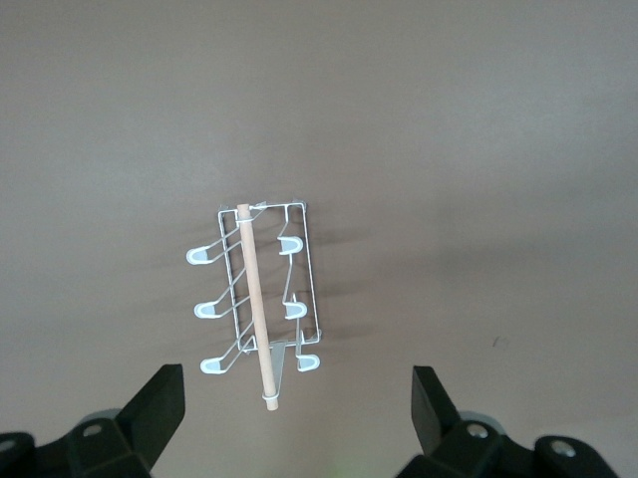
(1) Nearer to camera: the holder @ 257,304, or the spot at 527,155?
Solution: the holder @ 257,304
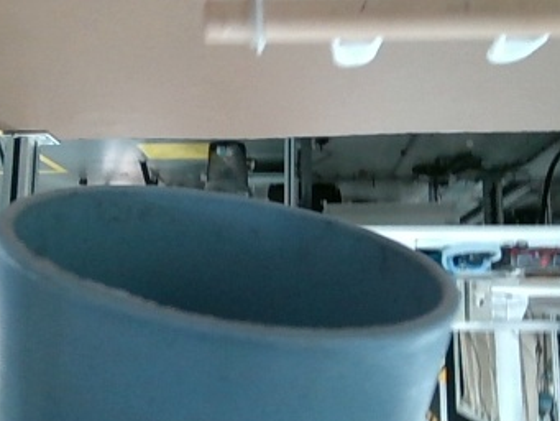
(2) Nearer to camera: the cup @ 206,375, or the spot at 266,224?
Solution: the cup @ 206,375
